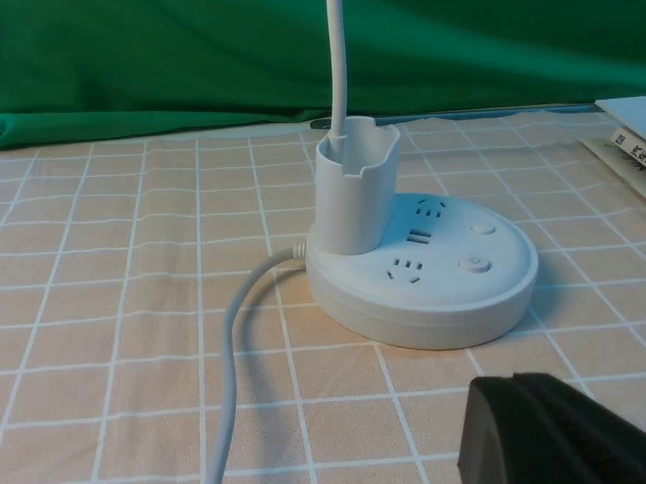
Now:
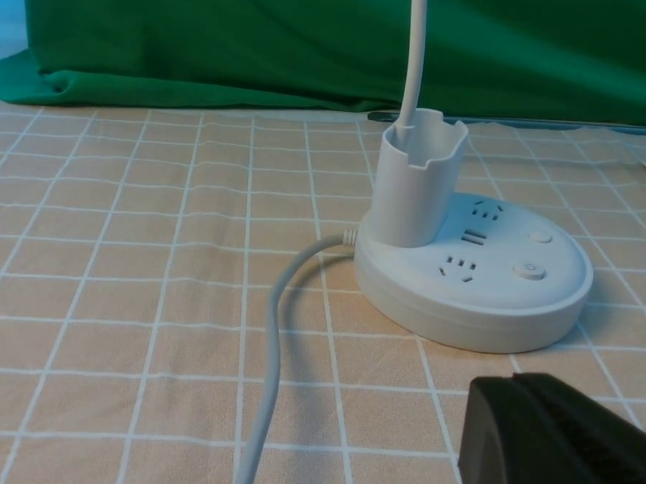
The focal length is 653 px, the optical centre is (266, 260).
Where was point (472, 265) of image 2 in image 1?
[419, 265]
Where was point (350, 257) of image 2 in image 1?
[303, 269]
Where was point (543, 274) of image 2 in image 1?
[488, 266]
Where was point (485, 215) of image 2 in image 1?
[428, 213]
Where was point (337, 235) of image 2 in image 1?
[287, 249]
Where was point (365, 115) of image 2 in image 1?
[307, 124]
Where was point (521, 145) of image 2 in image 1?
[462, 137]
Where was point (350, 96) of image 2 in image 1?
[291, 107]
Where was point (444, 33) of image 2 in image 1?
[374, 36]
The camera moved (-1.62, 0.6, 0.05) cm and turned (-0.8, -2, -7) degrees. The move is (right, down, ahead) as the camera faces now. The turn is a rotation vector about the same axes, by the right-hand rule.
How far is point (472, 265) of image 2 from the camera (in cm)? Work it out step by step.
Match in image 1: (419, 265)
Lens distortion: small
With the camera's turn undone = (419, 265) rotated by (0.8, 2, 7) degrees = (442, 276)
Parallax in x = 442 - 472 = -30 px
Pixels from centre = 442 - 266 = 176 px
Depth = (focal length * move right - pixels from centre * move ahead) / parallax = (653 * (-1.62) - 176 * 0.05) / (-30) = (-1057.86 - 8.8) / (-30) = -1066.66 / (-30) = 35.6 cm
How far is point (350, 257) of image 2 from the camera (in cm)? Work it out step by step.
Match in image 1: (303, 269)
Lens distortion: small
With the camera's turn undone = (303, 269) rotated by (0.8, 2, 7) degrees = (325, 266)
Parallax in x = 325 - 350 = -25 px
Pixels from centre = 325 - 266 = 59 px
Depth = (focal length * move right - pixels from centre * move ahead) / parallax = (653 * (-1.62) - 59 * 0.05) / (-25) = (-1057.86 - 2.95) / (-25) = -1060.81 / (-25) = 42.4 cm
